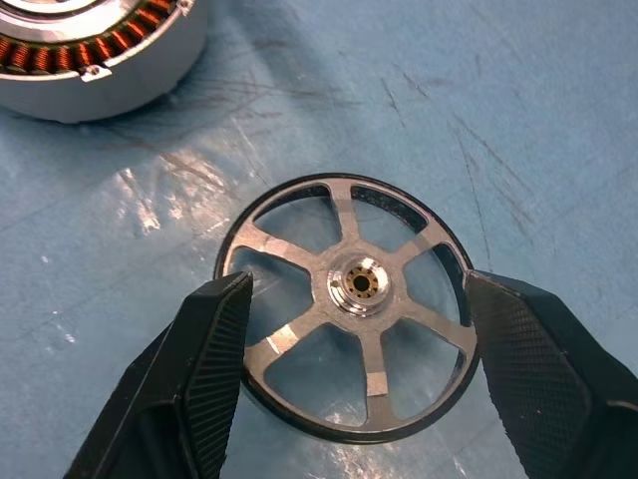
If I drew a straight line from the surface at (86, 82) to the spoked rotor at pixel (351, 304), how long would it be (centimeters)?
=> ~10.2 cm
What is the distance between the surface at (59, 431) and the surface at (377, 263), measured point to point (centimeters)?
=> ~11.4 cm
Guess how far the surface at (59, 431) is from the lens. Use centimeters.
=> ~12.4 cm
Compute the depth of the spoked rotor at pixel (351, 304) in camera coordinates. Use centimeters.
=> ~11.3 cm
